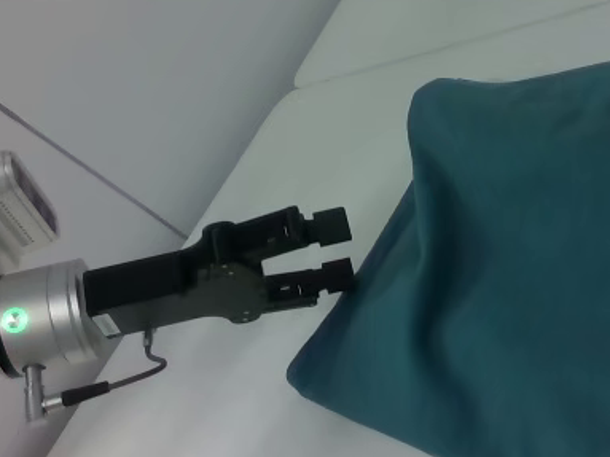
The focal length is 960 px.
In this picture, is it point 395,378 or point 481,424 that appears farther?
point 395,378

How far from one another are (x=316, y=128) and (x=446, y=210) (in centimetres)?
30.8

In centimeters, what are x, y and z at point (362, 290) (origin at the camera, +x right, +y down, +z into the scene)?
(3.5, 3.8, 58.2)

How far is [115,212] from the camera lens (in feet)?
3.097

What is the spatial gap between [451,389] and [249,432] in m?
0.186

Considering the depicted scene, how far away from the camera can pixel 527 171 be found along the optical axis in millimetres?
512

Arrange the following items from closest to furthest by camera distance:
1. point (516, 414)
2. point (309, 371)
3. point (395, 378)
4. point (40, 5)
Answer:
point (516, 414), point (395, 378), point (309, 371), point (40, 5)

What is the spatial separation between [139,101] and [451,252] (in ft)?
1.650

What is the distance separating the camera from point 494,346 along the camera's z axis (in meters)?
0.459

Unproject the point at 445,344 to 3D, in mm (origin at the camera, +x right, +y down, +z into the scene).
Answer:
(71, 59, 486)

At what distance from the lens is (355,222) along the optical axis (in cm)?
66.3

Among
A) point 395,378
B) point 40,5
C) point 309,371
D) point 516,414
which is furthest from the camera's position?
point 40,5

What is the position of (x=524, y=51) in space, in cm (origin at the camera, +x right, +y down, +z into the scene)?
(14.1, -11.4, 61.0)

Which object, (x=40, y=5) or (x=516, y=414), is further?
(x=40, y=5)

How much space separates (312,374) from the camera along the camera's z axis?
56.9 cm

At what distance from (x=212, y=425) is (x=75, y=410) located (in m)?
0.287

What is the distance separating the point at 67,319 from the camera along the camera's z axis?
51.6cm

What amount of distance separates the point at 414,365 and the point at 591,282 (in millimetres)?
106

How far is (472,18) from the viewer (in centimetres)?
70.9

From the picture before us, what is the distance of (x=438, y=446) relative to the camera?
1.474 ft

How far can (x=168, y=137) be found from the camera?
0.960 meters

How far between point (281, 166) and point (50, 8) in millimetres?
263

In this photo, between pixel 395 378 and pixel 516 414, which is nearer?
pixel 516 414
